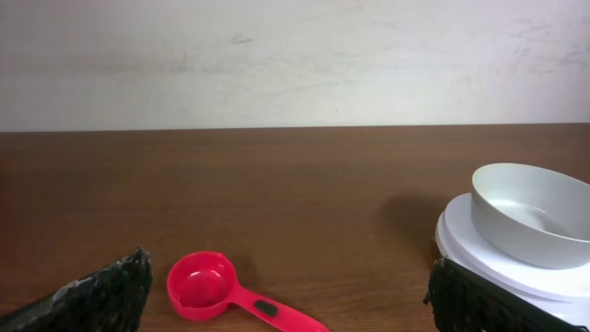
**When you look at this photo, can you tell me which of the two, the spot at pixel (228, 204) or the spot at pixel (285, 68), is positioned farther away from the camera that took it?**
spot at pixel (285, 68)

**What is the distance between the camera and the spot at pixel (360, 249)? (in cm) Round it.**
33

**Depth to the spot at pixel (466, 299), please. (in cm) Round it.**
8

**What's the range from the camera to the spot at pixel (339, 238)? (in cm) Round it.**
35

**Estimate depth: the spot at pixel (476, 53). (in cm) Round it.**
58

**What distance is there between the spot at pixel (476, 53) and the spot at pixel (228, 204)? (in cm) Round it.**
55

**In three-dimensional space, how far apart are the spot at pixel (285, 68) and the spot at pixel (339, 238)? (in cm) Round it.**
36

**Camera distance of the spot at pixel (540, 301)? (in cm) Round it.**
25

